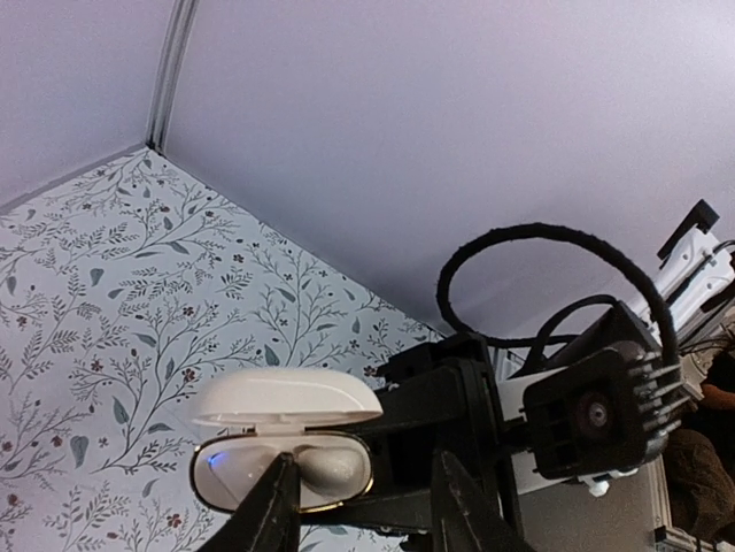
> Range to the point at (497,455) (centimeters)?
I'd estimate 14.1 cm.
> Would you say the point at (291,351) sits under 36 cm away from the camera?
no
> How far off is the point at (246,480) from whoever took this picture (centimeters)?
Its depth is about 8.7 cm.
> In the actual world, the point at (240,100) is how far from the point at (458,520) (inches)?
About 26.7 in, straight-line.
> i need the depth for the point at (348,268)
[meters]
The point at (348,268) sits about 0.697 m away.
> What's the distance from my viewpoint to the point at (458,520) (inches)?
The point at (458,520) sits about 2.6 in away.
